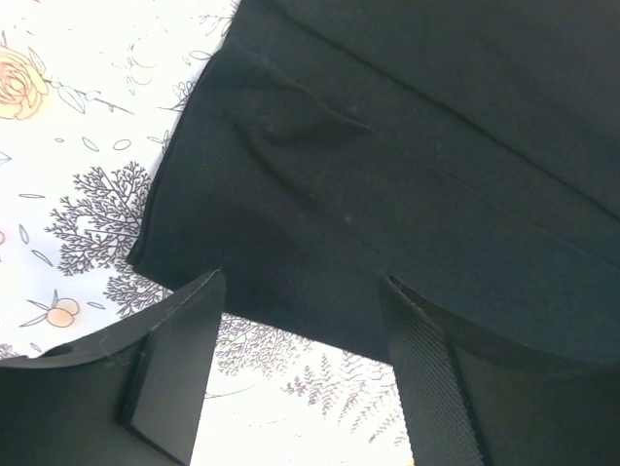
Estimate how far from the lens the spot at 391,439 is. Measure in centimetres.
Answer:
25.4 cm
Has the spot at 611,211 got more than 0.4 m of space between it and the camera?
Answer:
no
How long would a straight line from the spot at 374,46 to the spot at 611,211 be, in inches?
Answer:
8.0 in
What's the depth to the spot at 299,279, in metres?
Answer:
0.200 m
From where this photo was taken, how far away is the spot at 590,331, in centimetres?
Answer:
28.5 cm
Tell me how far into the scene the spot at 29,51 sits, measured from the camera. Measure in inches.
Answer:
5.5 in
